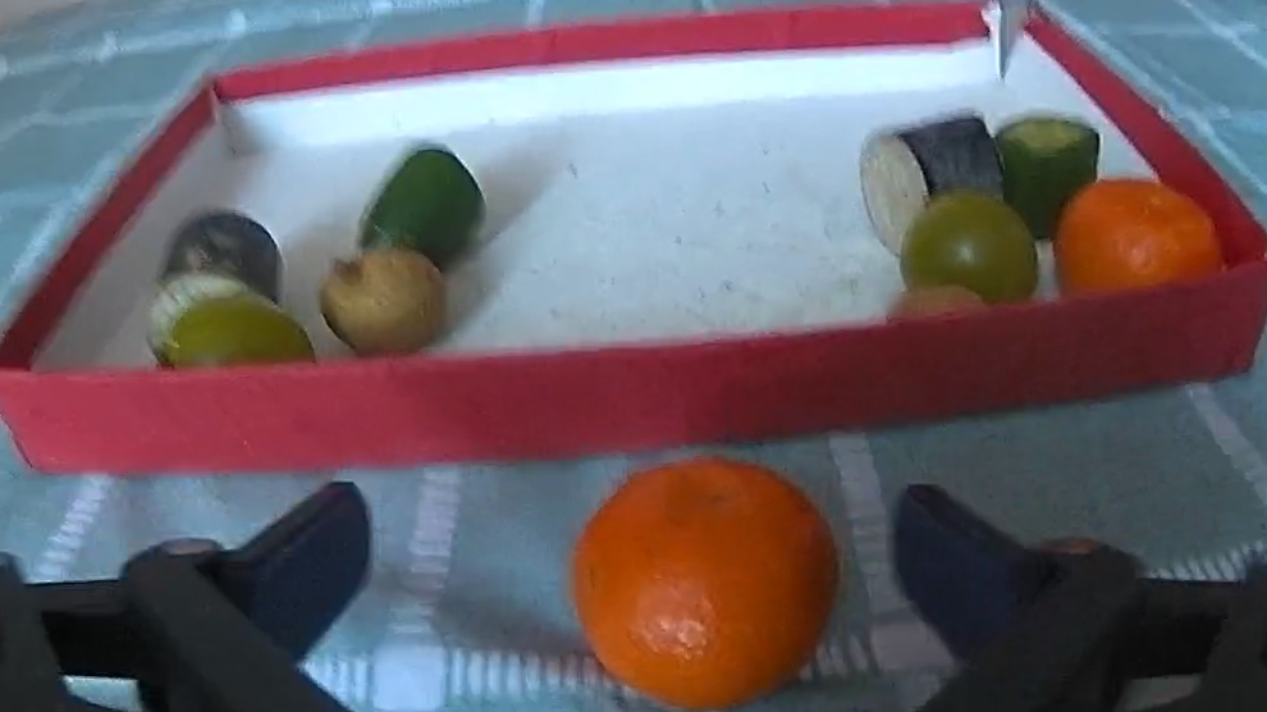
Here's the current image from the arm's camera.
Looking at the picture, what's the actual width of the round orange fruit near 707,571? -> ~4.1 centimeters
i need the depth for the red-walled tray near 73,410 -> ~19.1 centimeters
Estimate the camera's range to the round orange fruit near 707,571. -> ~13.6 centimeters
